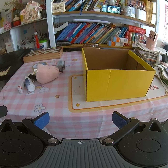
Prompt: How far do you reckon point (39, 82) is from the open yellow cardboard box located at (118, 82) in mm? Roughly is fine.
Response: 305 millimetres

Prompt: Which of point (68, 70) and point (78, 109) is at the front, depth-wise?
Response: The closer one is point (78, 109).

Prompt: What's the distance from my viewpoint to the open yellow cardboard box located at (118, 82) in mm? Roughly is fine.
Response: It's roughly 273 millimetres from the lens.

